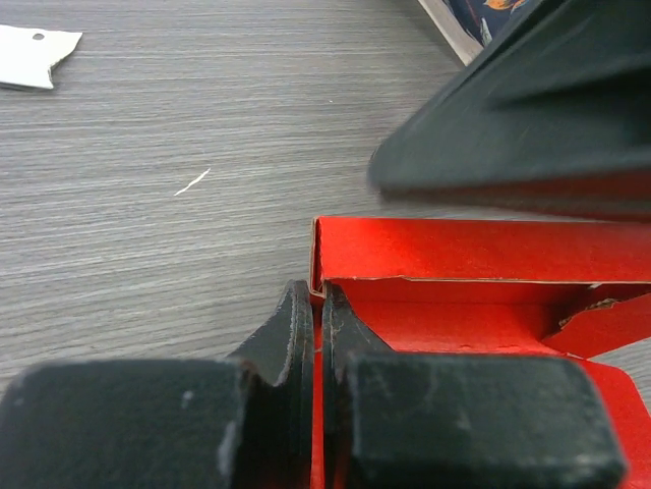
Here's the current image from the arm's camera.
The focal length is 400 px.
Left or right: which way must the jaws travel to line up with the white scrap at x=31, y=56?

left

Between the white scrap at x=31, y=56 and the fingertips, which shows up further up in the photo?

The white scrap at x=31, y=56.

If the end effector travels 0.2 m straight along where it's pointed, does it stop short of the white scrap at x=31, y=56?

No.

